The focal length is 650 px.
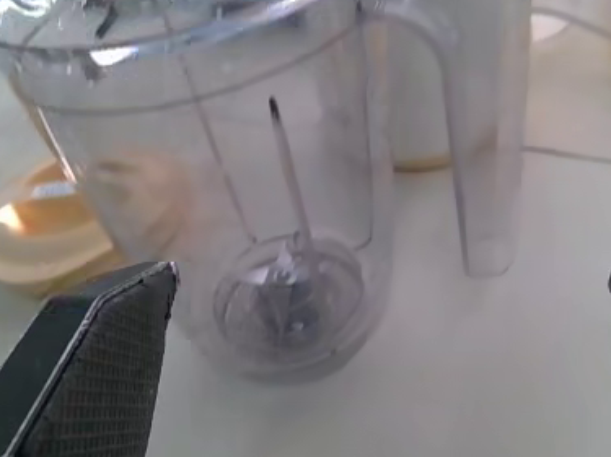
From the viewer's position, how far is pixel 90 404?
6.9cm

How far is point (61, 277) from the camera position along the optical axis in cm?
35.6

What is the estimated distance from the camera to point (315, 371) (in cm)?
28.7

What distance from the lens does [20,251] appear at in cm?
37.6

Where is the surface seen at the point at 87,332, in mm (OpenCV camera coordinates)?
(-24, 11, 71)

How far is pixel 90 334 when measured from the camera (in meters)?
0.071

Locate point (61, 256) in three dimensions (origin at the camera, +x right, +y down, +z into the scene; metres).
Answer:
(-0.135, 0.015, 0.362)

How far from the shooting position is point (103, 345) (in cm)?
7.3

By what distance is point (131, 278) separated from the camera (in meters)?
0.088

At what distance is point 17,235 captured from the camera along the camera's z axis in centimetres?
38.6

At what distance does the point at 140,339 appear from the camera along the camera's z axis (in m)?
0.085
